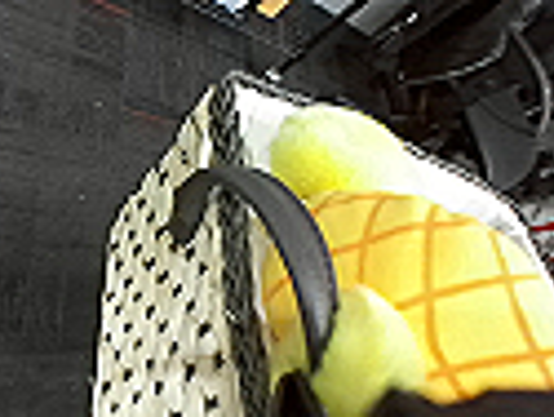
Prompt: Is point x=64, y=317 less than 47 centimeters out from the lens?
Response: Yes.

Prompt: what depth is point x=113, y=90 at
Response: ~38.3 centimeters.

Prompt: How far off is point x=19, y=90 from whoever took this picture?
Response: ~32.4 centimeters.

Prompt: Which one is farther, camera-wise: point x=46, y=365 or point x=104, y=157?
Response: Point x=104, y=157.

